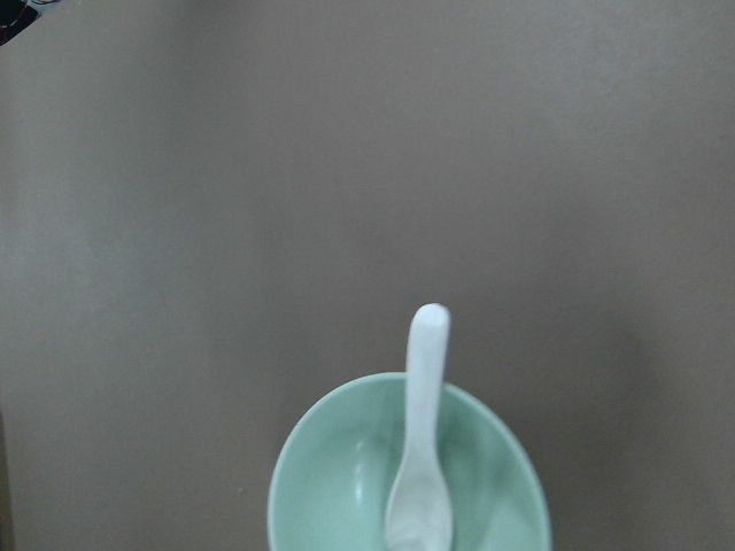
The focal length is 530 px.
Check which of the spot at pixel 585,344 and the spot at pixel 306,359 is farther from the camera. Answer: The spot at pixel 306,359
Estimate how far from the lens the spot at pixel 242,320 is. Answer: Approximately 0.360 m
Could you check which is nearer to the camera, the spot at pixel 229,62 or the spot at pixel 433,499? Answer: The spot at pixel 433,499
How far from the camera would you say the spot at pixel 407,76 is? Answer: Approximately 0.345 m
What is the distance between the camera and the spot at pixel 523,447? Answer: Approximately 0.280 m
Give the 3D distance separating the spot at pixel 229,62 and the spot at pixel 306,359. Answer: Approximately 0.236 m
